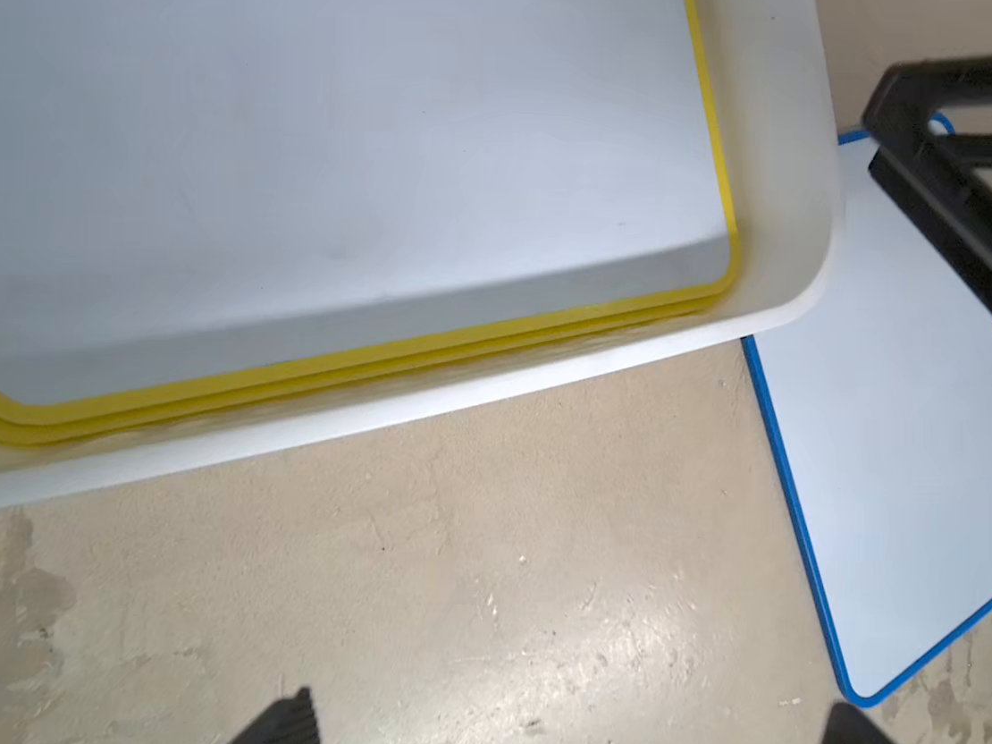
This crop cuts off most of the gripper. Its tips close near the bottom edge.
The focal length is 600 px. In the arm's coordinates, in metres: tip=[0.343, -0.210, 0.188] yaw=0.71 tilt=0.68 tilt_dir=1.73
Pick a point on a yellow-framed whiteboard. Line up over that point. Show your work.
Yellow-framed whiteboard: at (298, 107)
Where the gripper would land: (411, 564)
Error right in the picture ≈ -0.048 m
Error up in the picture ≈ 0.168 m
Picture right, in the arm's axes = (cos(yaw), sin(yaw)) = (cos(0.71), sin(0.71)) = (0.758, 0.652)
Picture up, in the arm's axes = (-sin(yaw), cos(yaw)) = (-0.652, 0.758)
Move = error right · picture right + error up · picture up = -0.048 · (0.758, 0.652) + 0.168 · (-0.652, 0.758) = (-0.146, 0.096) m
New position = tip + move = (0.343, -0.210) + (-0.146, 0.096) = (0.197, -0.114) m
Length of the move = √((-0.146)² + 0.096²) = 0.175 m
Already lined up (within 0.02 m)? 0.175 ≥ 0.02, so no
